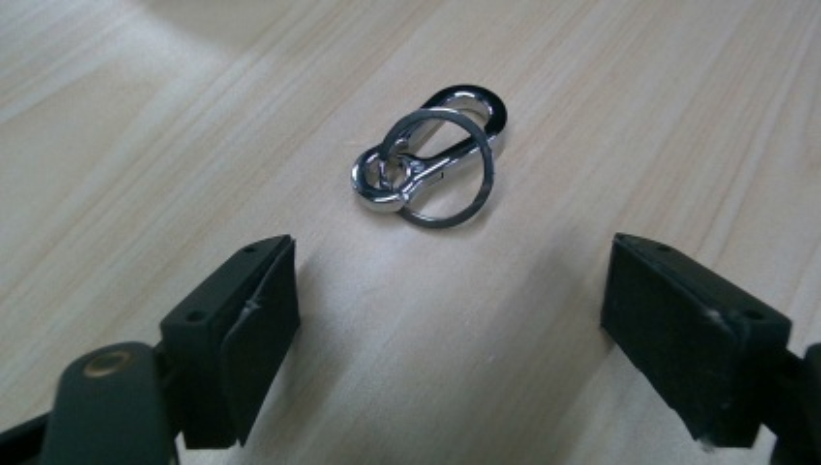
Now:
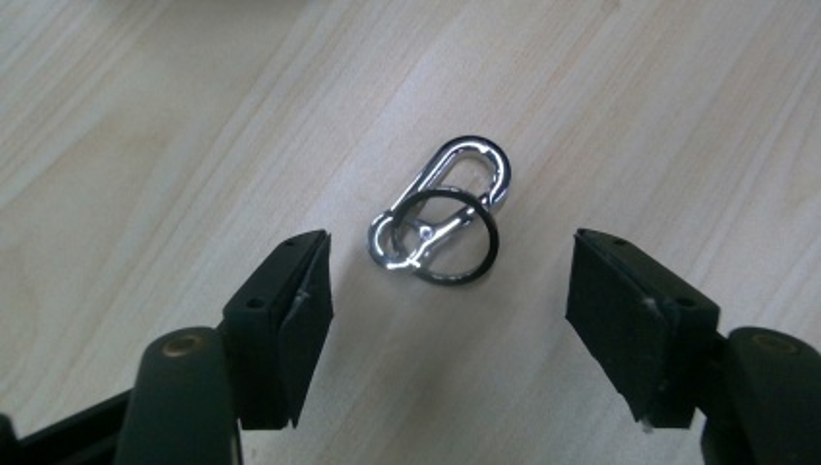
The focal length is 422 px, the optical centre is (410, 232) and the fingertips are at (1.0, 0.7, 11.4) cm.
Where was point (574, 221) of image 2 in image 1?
[577, 174]
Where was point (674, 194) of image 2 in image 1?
[683, 152]
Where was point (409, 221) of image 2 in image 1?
[398, 155]
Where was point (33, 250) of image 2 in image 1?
out of view
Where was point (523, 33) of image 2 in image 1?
[519, 10]
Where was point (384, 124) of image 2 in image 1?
[380, 78]
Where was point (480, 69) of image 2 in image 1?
[477, 35]
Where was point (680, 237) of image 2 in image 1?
[695, 192]
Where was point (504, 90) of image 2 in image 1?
[500, 53]
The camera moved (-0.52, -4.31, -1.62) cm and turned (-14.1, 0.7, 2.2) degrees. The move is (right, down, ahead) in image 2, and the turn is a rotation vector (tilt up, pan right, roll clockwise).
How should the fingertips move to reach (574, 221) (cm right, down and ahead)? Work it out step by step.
Same point in image 1: (577, 174)
Lens distortion: small
Corrected for the turn = (577, 174) rotated by (14.1, -0.7, -2.2) degrees = (578, 56)
Parallax in y = 56 - 221 = -165 px
Pixels from centre = 56 - 232 = -176 px
Depth = (focal length × move down - pixels from centre × move ahead) / parallax = (422 × (-4.31) - (-176) × (-1.62)) / (-165) = (-1818.82 - 285.12) / (-165) = -2103.94 / (-165) = 12.8 cm
Right of the camera = (x - centre x) × depth / focal length = (574 - 410) × 12.8 / 422 = 5.0 cm
Down from the camera = (y - centre y) × depth / focal length = (221 - 232) × 12.8 / 422 = -0.3 cm
From the fingertips = (right, down, depth) - fingertips = (5.0, -0.3, 12.8) - (1.0, 0.7, 11.4) = (4.0, -1.0, 1.4) cm
Between the fingers? no
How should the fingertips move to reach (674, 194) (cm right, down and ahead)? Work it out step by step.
Same point in image 1: (683, 152)
Lens distortion: small
Corrected for the turn = (683, 152) rotated by (14.1, -0.7, -2.2) degrees = (693, 26)
Parallax in y = 26 - 194 = -168 px
Pixels from centre = 26 - 232 = -206 px
Depth = (focal length × move down - pixels from centre × move ahead) / parallax = (422 × (-4.31) - (-206) × (-1.62)) / (-168) = (-1818.82 - 333.72) / (-168) = -2152.54 / (-168) = 12.8 cm
Right of the camera = (x - centre x) × depth / focal length = (674 - 410) × 12.8 / 422 = 8.0 cm
Down from the camera = (y - centre y) × depth / focal length = (194 - 232) × 12.8 / 422 = -1.2 cm
From the fingertips = (right, down, depth) - fingertips = (8.0, -1.2, 12.8) - (1.0, 0.7, 11.4) = (7.0, -1.9, 1.4) cm
Between the fingers? no
